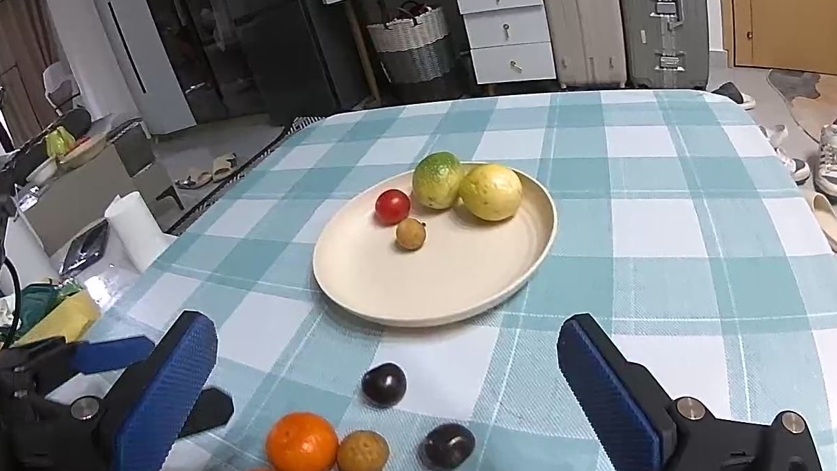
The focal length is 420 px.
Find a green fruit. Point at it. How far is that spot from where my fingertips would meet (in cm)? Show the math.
Where the fingertips would meet: at (391, 321), depth ≈ 12.9 cm
Green fruit: at (437, 179), depth ≈ 36.3 cm
Forward = object depth - fingertip depth = 36.3 - 12.9 = 23.4 cm
Right of the fingertips ≈ 4.2 cm
Down from the fingertips ≈ -5.8 cm
Distance = √(forward² + right² + down²) = √(23.4² + 4.2² + (-5.8)²) = 24.5 cm
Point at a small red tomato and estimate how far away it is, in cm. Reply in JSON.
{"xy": [392, 206], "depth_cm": 37.9}
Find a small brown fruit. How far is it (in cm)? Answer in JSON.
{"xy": [411, 234], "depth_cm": 33.9}
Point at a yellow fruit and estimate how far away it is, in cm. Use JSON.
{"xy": [492, 193], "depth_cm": 32.4}
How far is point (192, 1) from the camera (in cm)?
221.3
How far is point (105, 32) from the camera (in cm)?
265.5
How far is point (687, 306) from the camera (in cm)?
21.9
